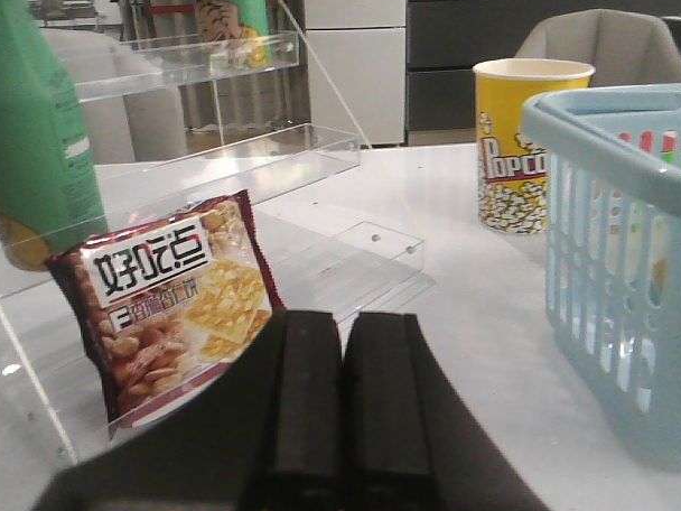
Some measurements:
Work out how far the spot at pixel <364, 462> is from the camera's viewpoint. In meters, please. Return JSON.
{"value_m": 0.072}
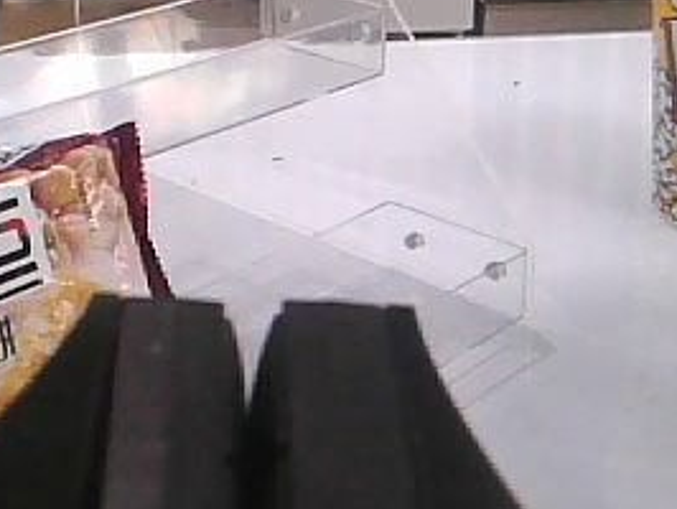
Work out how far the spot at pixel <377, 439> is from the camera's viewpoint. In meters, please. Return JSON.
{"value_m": 0.091}
